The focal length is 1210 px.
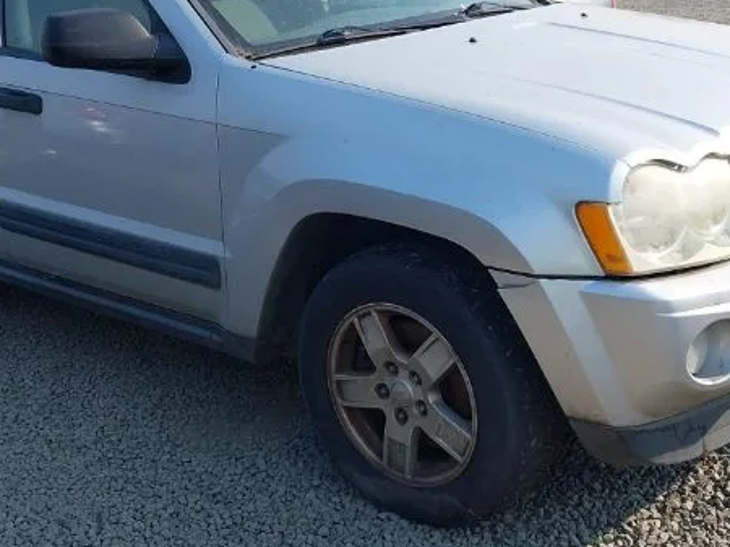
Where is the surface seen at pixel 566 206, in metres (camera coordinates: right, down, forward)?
(0.50, -0.17, 3.02)

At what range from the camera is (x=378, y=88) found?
11.3 ft

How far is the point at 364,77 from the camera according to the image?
355 cm

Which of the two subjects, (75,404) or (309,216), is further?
(75,404)

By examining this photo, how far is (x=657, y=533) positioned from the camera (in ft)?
11.6

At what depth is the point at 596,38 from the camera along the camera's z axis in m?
4.07

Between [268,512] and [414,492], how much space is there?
486mm

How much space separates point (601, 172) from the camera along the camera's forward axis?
9.82 feet

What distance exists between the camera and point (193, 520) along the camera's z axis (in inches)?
148

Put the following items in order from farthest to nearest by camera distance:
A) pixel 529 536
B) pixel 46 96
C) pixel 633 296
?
pixel 46 96, pixel 529 536, pixel 633 296

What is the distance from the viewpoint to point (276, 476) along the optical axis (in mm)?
3996

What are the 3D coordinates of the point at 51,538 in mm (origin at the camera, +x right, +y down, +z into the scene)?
(-950, 798, 3719)

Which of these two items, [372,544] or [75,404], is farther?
[75,404]

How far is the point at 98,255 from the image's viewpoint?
4.30m

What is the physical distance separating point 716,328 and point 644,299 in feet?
0.73

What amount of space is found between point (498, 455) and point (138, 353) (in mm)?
2230

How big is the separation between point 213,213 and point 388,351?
2.47 feet

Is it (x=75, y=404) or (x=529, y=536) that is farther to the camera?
(x=75, y=404)

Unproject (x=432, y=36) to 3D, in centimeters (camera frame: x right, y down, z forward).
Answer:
(23, -79, 401)

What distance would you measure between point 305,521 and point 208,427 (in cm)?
81

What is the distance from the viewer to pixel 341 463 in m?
3.79

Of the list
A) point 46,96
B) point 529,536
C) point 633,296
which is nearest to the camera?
point 633,296

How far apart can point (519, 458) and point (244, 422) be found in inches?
55.1
